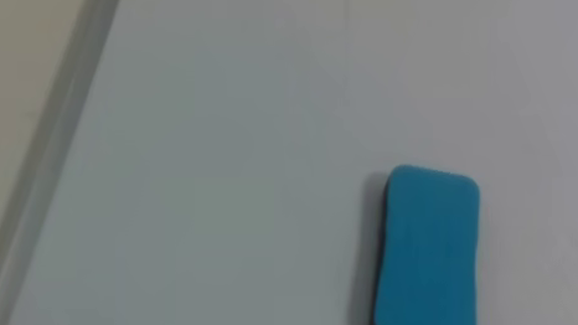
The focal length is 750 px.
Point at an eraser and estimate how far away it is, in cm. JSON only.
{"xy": [424, 298], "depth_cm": 36.0}
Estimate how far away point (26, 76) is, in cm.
44.5
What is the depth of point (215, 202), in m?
0.41
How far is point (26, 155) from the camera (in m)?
0.41
